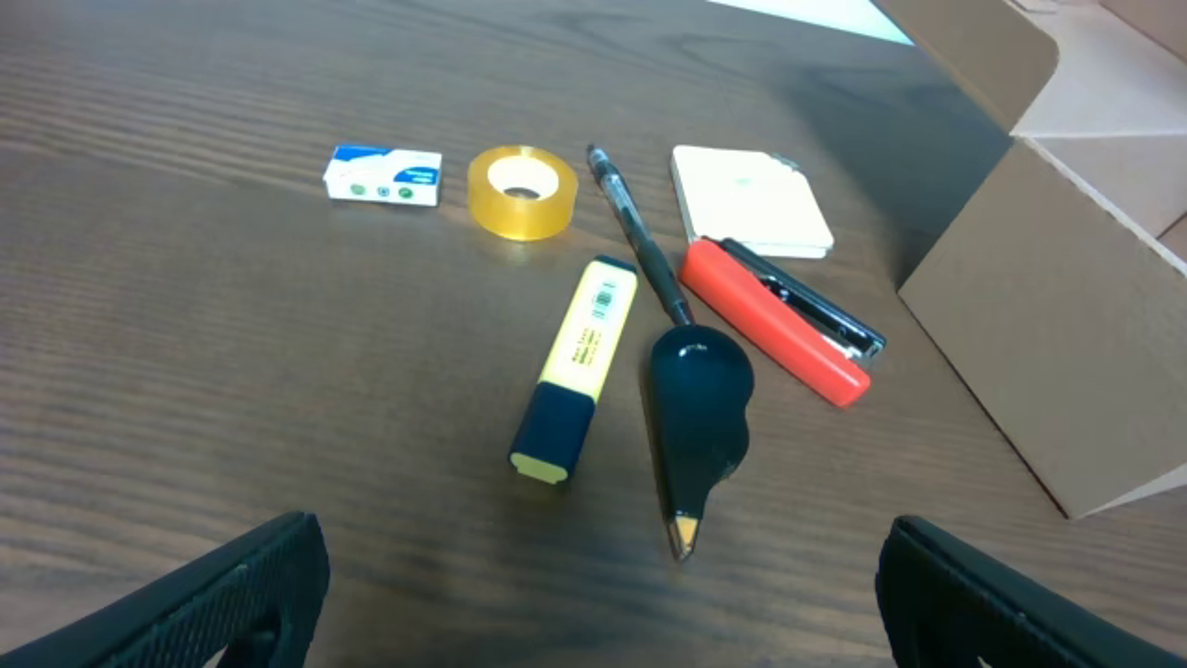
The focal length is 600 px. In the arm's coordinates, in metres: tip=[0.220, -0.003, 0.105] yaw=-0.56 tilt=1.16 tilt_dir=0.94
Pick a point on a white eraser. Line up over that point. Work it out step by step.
White eraser: at (373, 173)
Where the gripper would land: below the image
Gap right in the image ≈ -0.094 m
Gap up in the image ≈ 0.212 m
Image right, in the arm's axes = (cos(yaw), sin(yaw)) = (cos(-0.56), sin(-0.56)) = (0.847, -0.531)
Image up, in the arm's axes = (-sin(yaw), cos(yaw)) = (0.531, 0.847)
Move = gap right * image right + gap up * image up = -0.094 * (0.847, -0.531) + 0.212 * (0.531, 0.847) = (0.033, 0.229) m
Goal = tip + move = (0.220, -0.003) + (0.033, 0.229) = (0.253, 0.226) m
Distance to move = sqrt(0.033^2 + 0.229^2) = 0.231 m
Lined up before moving (within 0.02 m)? 0.231 >= 0.02, so no
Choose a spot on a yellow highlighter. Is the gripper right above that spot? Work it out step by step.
Yellow highlighter: at (546, 448)
Where the gripper would land: below the image
Gap right in the image ≈ 0.000 m
Gap up in the image ≈ 0.073 m
Image right, in the arm's axes = (cos(yaw), sin(yaw)) = (cos(-0.56), sin(-0.56)) = (0.847, -0.531)
Image up, in the arm's axes = (-sin(yaw), cos(yaw)) = (0.531, 0.847)
Move = gap right * image right + gap up * image up = 0.000 * (0.847, -0.531) + 0.073 * (0.531, 0.847) = (0.039, 0.062) m
Goal = tip + move = (0.220, -0.003) + (0.039, 0.062) = (0.259, 0.059) m
Distance to move = sqrt(0.039^2 + 0.062^2) = 0.073 m
Lined up (within 0.02 m)? 0.073 >= 0.02, so no
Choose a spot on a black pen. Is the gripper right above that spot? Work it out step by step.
Black pen: at (653, 262)
Where the gripper would land: below the image
Gap right in the image ≈ 0.046 m
Gap up in the image ≈ 0.184 m
Image right, in the arm's axes = (cos(yaw), sin(yaw)) = (cos(-0.56), sin(-0.56)) = (0.847, -0.531)
Image up, in the arm's axes = (-sin(yaw), cos(yaw)) = (0.531, 0.847)
Move = gap right * image right + gap up * image up = 0.046 * (0.847, -0.531) + 0.184 * (0.531, 0.847) = (0.137, 0.131) m
Goal = tip + move = (0.220, -0.003) + (0.137, 0.131) = (0.357, 0.128) m
Distance to move = sqrt(0.137^2 + 0.131^2) = 0.190 m
Lined up (within 0.02 m)? 0.190 >= 0.02, so no
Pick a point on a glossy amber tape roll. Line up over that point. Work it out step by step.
Glossy amber tape roll: at (522, 179)
Where the gripper would land: below the image
Gap right in the image ≈ -0.023 m
Gap up in the image ≈ 0.226 m
Image right, in the arm's axes = (cos(yaw), sin(yaw)) = (cos(-0.56), sin(-0.56)) = (0.847, -0.531)
Image up, in the arm's axes = (-sin(yaw), cos(yaw)) = (0.531, 0.847)
Move = gap right * image right + gap up * image up = -0.023 * (0.847, -0.531) + 0.226 * (0.531, 0.847) = (0.101, 0.204) m
Goal = tip + move = (0.220, -0.003) + (0.101, 0.204) = (0.321, 0.201) m
Distance to move = sqrt(0.101^2 + 0.204^2) = 0.228 m
Lined up before moving (within 0.02 m)? 0.228 >= 0.02, so no
